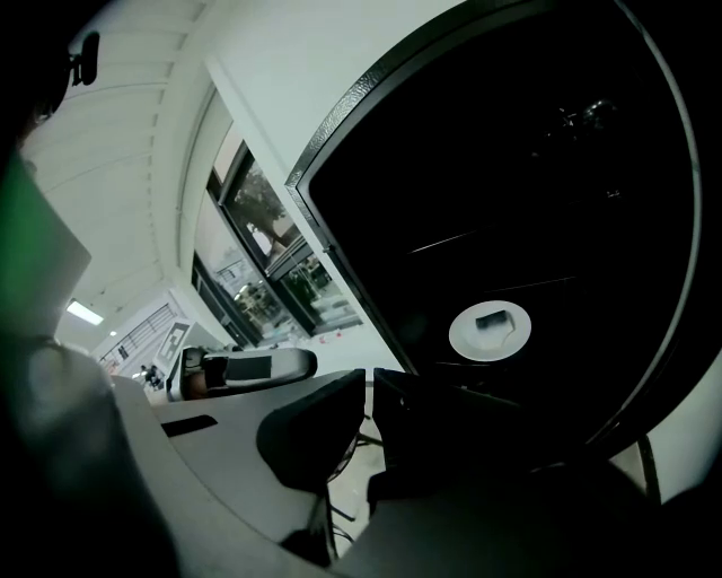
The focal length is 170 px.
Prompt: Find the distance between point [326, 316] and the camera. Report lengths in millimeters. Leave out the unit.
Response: 1479

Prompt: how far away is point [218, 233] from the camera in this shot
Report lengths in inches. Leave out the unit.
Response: 51.2

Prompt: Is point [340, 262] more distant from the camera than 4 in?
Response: Yes.

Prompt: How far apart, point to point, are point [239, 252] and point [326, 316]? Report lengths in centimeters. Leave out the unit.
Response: 101.6

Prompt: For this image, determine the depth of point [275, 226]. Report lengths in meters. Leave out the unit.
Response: 1.079

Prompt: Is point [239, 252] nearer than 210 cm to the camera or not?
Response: Yes.

